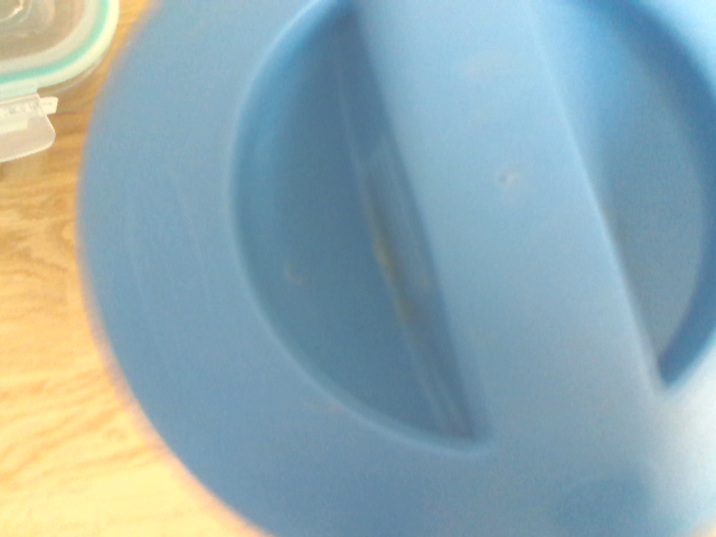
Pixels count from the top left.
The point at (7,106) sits 290 mm from the camera.
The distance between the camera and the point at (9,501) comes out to 317 mm.
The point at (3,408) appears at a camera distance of 323 mm.
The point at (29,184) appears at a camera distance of 341 mm.
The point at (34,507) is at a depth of 317 mm.
